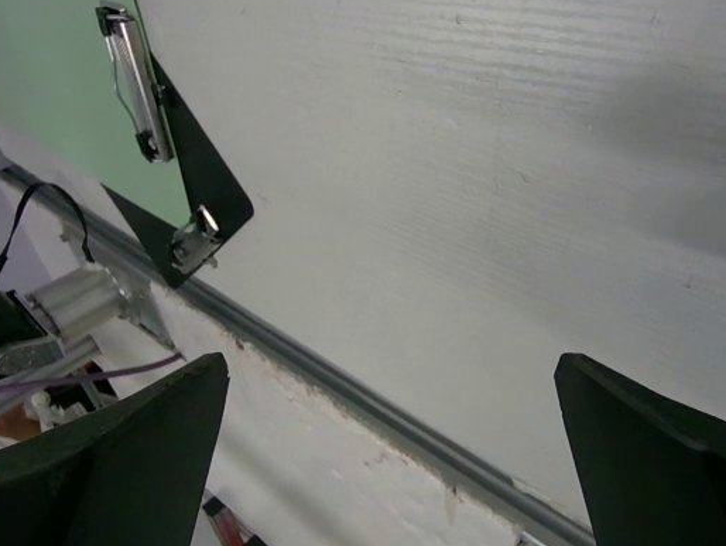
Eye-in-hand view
Please report the distance between the lens and point (211, 123). Report lengths in centimeters.
Answer:
32.5 cm.
Compute the depth of point (372, 376) in camera coordinates. Report lengths in centimeters.
Answer:
34.7 cm.
Is it point (502, 234) or point (20, 41) that's farther from the camera?
Answer:
Point (20, 41).
